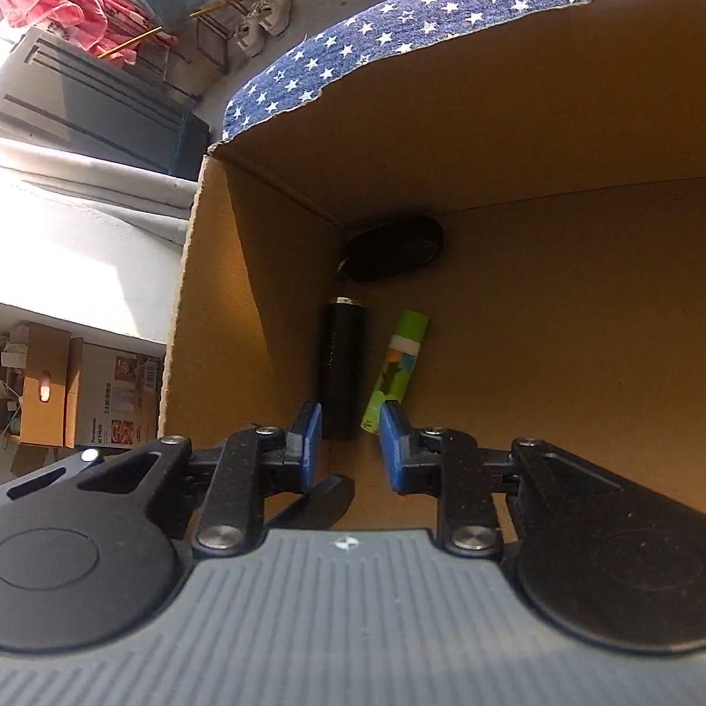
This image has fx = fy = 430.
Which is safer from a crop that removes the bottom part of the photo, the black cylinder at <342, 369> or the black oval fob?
the black oval fob
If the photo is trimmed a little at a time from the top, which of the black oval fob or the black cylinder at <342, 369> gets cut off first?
the black oval fob
